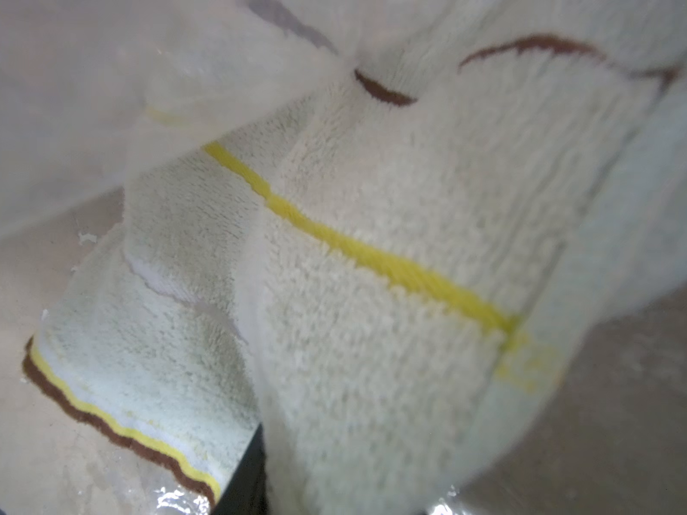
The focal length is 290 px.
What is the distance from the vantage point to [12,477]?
0.171 metres

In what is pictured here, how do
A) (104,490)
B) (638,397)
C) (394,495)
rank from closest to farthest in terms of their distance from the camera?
(394,495), (638,397), (104,490)

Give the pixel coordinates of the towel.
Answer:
(373, 313)

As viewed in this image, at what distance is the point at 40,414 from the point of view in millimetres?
166

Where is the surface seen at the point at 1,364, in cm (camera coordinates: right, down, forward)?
(-23.5, 6.9, 17.5)

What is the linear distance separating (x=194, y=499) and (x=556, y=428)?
0.536 feet

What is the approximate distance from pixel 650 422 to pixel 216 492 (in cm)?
15.3

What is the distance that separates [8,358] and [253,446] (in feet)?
0.749

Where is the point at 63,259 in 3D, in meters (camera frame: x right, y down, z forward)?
(-0.175, 0.001, 0.163)

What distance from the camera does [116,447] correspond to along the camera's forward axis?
0.152 metres

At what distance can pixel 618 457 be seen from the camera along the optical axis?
0.105 meters

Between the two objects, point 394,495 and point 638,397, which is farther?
point 638,397

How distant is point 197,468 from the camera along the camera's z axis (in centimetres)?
10.8

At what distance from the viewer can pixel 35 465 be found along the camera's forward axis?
6.52 inches

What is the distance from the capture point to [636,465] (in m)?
0.104

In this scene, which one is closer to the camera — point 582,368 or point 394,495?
point 394,495

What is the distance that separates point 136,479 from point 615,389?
22.0cm

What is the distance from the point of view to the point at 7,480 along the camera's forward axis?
17.2 cm
